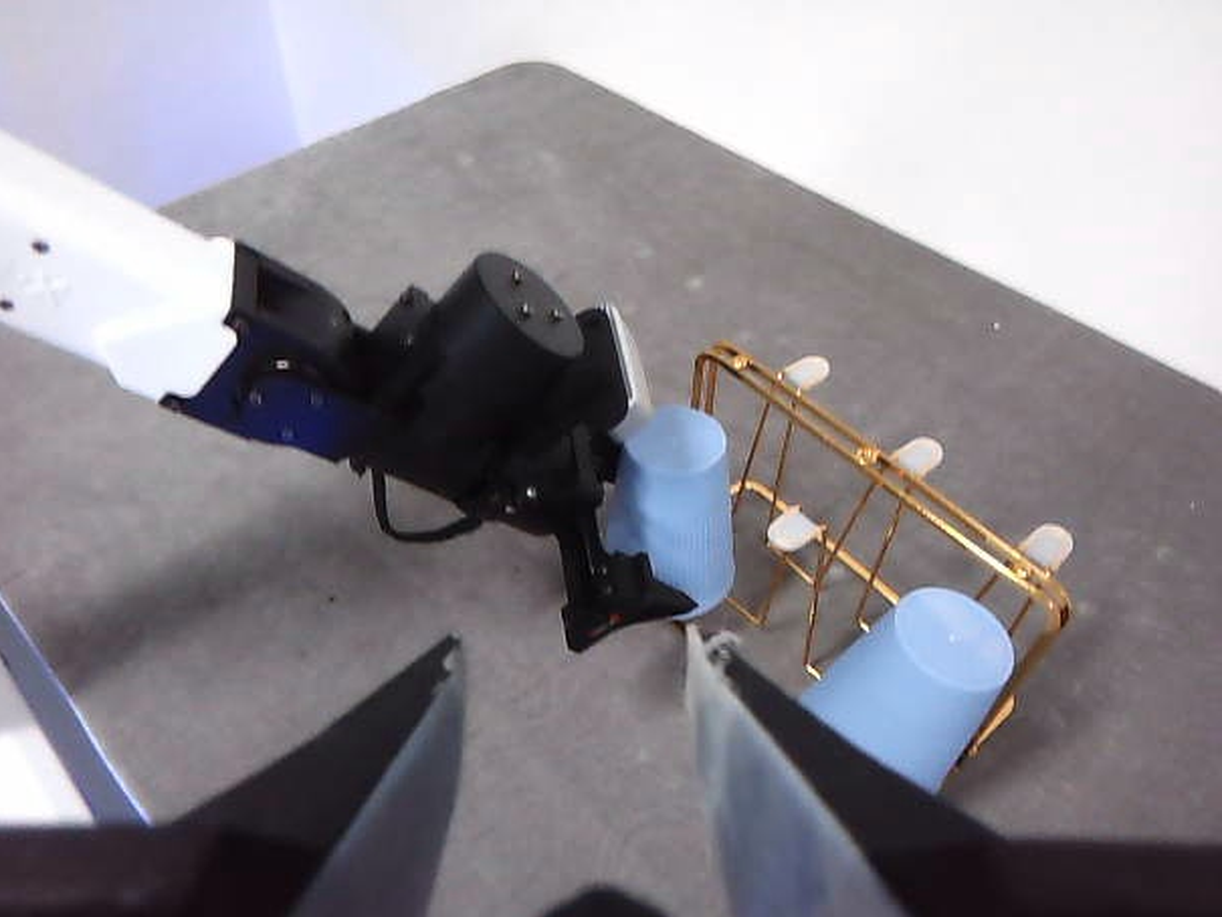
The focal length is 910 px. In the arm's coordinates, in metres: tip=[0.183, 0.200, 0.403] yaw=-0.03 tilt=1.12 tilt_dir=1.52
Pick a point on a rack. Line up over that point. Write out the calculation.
Rack: at (879, 475)
Going straight down, the gripper lands: below the picture
Gap right in the picture ≈ 0.153 m
Gap up in the picture ≈ 0.237 m
Picture right, in the arm's axes = (cos(yaw), sin(yaw)) = (cos(-0.03), sin(-0.03)) = (1.000, -0.030)
Picture up, in the arm's axes = (-sin(yaw), cos(yaw)) = (0.030, 1.000)
Move = gap right × picture right + gap up × picture up = 0.153 × (1.000, -0.030) + 0.237 × (0.030, 1.000) = (0.160, 0.232) m
Goal = tip + move = (0.183, 0.200) + (0.160, 0.232) = (0.343, 0.432) m
Distance to move = √(0.160² + 0.232²) = 0.282 m
Already lined up (within 0.02 m)? 0.282 ≥ 0.02, so no
